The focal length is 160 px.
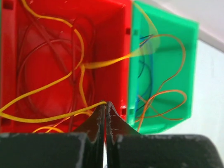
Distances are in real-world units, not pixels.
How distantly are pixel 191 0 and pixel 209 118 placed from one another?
292 millimetres

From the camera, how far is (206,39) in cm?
39.2

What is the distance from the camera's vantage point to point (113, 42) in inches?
7.53

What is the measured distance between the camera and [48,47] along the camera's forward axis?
7.92 inches

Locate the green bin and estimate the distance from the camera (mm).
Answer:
(189, 67), 240 mm

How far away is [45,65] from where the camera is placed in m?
0.20

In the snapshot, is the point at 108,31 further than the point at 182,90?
No

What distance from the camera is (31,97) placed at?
0.20 meters

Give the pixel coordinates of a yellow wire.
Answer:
[56, 117]

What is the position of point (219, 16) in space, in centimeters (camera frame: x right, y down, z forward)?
(21.4, -13.4, 32.5)

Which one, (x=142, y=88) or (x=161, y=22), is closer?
(x=161, y=22)

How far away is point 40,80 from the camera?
0.652 feet

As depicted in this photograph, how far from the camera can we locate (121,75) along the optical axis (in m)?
0.18

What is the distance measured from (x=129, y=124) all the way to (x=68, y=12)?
0.481ft

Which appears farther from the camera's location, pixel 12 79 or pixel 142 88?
pixel 142 88

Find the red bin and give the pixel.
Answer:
[113,67]

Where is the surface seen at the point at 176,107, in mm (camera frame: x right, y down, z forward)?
(102, 38, 259)

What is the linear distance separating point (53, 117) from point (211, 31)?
0.40 m

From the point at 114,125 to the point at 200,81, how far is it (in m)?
0.37

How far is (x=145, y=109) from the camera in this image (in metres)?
0.28
